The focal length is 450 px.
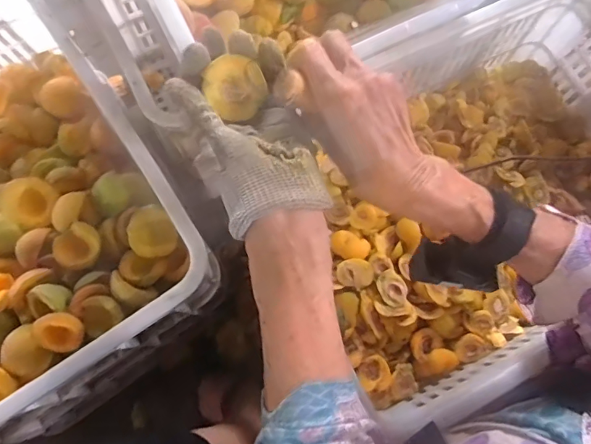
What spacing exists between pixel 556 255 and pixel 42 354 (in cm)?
48.7

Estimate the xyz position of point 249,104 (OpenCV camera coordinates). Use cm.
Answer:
(-3.3, -8.7, 33.0)

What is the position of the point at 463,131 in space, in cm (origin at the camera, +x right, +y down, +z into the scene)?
(23.1, -12.4, 59.3)

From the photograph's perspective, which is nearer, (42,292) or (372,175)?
(372,175)

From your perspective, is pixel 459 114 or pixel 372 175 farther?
pixel 459 114

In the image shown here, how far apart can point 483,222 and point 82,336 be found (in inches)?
16.48

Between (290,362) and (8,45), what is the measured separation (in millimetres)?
638

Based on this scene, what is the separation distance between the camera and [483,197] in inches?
12.69

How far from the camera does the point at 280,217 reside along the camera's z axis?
0.958 ft

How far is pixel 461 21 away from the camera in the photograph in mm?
499

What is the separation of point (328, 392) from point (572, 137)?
0.546m

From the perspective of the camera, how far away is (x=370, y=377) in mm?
477

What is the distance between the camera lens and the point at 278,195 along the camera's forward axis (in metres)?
0.291

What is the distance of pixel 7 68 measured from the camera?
26.42 inches

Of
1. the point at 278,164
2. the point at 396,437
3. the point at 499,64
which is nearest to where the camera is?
the point at 278,164

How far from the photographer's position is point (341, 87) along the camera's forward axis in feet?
0.958

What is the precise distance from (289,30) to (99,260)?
0.347m

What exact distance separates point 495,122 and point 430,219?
355mm

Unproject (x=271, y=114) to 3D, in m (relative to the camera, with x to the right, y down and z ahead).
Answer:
(-0.017, -0.081, 0.332)

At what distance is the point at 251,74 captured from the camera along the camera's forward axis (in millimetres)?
323

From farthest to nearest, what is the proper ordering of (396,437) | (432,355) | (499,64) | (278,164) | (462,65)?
(499,64)
(462,65)
(432,355)
(396,437)
(278,164)

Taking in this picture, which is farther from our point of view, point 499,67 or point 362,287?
point 499,67

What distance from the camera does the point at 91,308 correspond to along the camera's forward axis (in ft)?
1.632
